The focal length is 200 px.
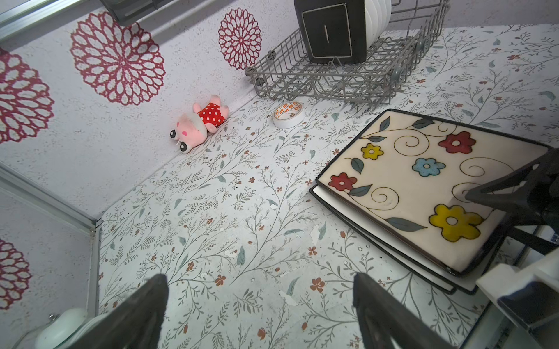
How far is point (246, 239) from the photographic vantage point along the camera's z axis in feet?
1.21

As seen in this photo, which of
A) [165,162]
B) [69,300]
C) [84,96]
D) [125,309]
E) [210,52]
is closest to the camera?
[125,309]

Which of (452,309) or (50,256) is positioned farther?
(50,256)

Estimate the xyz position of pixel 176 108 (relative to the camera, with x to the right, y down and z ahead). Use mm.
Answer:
(-291, -204, 660)

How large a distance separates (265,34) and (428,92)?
560mm

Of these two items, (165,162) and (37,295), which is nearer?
(37,295)

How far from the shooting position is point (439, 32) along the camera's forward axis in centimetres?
55.3

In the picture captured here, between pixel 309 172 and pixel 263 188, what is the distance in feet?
0.35

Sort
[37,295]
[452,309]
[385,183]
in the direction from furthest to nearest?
[37,295], [385,183], [452,309]

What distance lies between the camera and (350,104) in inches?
20.26

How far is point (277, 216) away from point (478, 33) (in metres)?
0.68

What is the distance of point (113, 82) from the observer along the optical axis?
543 millimetres

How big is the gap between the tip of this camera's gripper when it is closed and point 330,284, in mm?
228

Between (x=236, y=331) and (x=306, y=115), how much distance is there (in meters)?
0.48

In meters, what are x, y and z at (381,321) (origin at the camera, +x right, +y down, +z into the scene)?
(0.046, 0.054, 0.076)

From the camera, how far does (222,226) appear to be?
411 mm

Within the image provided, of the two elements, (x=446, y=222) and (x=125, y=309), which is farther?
(x=446, y=222)

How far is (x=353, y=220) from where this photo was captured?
0.967 feet

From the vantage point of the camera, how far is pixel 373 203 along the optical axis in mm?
290

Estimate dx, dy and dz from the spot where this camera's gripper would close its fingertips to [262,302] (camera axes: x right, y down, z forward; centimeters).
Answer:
(0.0, 13.1, 19.8)

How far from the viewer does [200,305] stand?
323 millimetres

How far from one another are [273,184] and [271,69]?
0.52 m

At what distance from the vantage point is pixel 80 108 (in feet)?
1.72

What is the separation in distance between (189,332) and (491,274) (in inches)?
14.45

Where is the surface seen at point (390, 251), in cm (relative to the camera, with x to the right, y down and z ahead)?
(17.0, 9.8, 26.1)

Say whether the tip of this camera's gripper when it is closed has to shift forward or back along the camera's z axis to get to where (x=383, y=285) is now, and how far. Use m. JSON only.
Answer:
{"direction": "forward", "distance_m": 0.161}

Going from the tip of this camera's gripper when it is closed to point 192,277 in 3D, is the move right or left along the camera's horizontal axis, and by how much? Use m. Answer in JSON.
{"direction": "left", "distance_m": 0.130}
